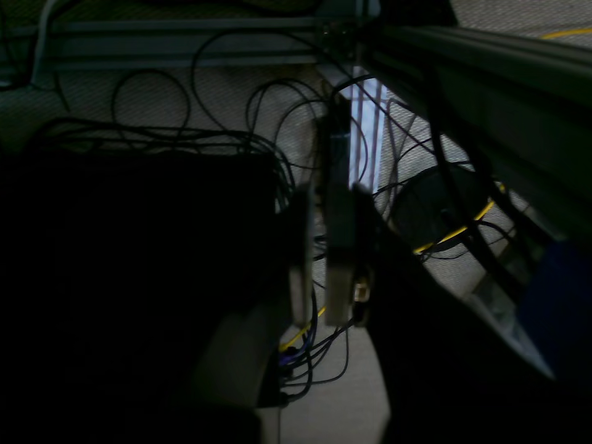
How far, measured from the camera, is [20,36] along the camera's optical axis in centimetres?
51.5

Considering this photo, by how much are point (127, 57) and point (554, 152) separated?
559 mm

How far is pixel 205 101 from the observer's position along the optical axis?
598mm

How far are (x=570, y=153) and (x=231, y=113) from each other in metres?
0.557

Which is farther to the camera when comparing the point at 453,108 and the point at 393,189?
the point at 393,189

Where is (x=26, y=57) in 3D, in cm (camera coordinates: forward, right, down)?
(52.2, -38.8, -24.0)

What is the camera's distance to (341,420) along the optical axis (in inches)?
39.77

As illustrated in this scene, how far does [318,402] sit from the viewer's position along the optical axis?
95.5cm

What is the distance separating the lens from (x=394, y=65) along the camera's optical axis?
311mm

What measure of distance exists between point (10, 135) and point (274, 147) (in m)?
0.452

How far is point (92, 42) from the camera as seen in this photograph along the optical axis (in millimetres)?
507

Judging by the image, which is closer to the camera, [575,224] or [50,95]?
[575,224]

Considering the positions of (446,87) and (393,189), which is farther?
(393,189)

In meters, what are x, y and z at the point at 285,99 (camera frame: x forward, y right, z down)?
(0.599, -0.016, -0.216)

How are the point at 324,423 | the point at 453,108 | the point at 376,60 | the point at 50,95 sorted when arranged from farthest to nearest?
the point at 324,423 > the point at 50,95 > the point at 376,60 > the point at 453,108

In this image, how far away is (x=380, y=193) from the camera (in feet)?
2.205

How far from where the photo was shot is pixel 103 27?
50.5 centimetres

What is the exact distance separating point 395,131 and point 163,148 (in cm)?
42.9

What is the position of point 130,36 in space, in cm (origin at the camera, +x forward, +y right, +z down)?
(50.3, -23.4, -26.5)

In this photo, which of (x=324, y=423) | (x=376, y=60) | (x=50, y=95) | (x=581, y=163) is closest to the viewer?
(x=581, y=163)

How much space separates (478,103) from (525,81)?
0.119 ft

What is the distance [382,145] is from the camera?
614 millimetres

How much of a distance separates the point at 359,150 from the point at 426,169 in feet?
0.526
